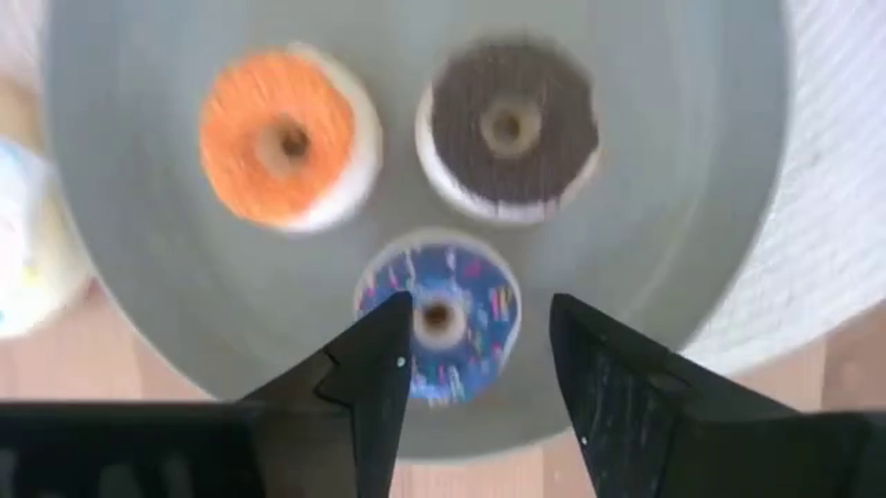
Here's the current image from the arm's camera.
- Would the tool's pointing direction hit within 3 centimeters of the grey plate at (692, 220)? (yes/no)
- no
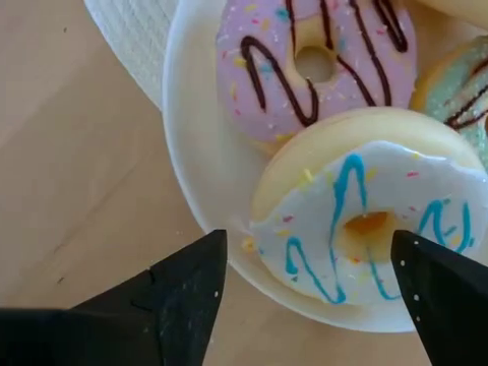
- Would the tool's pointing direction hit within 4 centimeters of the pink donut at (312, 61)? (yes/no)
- no
